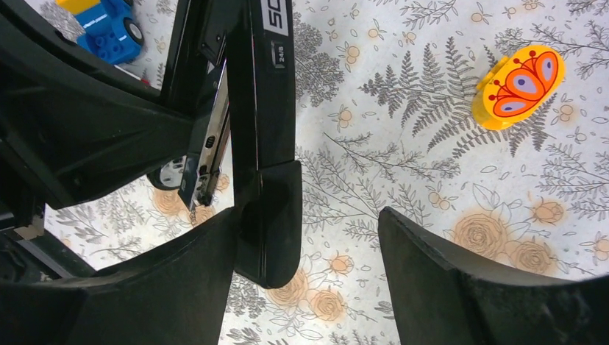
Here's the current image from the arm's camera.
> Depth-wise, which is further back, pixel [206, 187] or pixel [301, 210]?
pixel [206, 187]
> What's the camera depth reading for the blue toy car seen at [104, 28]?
about 32.3 centimetres
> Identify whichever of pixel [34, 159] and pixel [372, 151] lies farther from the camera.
pixel [372, 151]
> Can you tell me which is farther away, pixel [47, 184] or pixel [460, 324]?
pixel [47, 184]
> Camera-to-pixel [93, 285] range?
about 6.0 centimetres
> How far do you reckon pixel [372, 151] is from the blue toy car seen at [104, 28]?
about 29.5 centimetres
